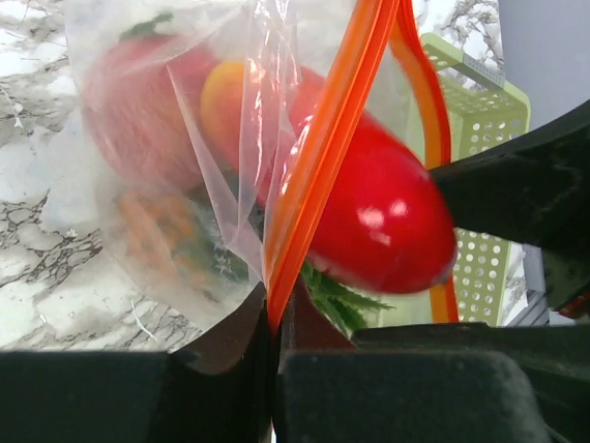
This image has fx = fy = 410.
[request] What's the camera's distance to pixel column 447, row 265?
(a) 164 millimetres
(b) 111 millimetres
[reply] (a) 164 millimetres
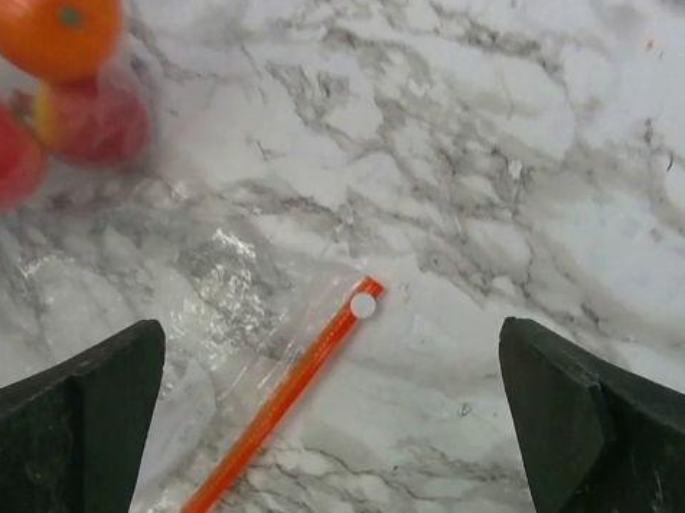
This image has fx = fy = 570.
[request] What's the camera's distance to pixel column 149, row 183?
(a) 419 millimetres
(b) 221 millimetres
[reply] (a) 419 millimetres
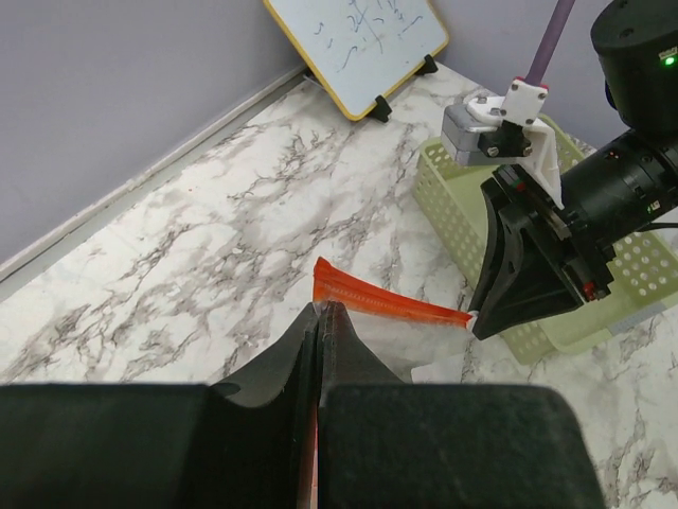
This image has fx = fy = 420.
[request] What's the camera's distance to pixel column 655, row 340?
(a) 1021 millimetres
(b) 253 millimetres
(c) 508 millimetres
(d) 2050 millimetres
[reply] (c) 508 millimetres
